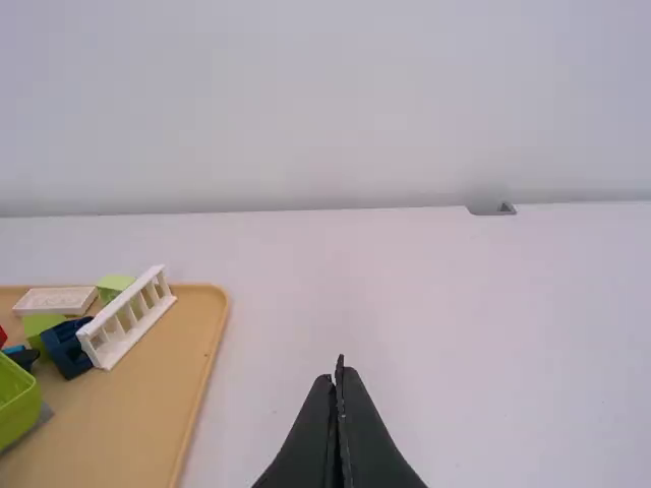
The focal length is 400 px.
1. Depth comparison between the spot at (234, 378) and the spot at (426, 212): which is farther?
the spot at (426, 212)
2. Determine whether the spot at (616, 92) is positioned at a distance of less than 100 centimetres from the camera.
yes
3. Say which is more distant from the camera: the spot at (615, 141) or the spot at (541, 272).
the spot at (615, 141)
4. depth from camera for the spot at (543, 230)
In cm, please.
approx. 51.8 centimetres
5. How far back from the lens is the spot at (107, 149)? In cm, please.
approx. 53.6 centimetres
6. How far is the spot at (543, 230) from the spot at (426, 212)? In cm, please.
approx. 15.3 centimetres
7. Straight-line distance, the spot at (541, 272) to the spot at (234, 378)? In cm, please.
approx. 34.4 centimetres
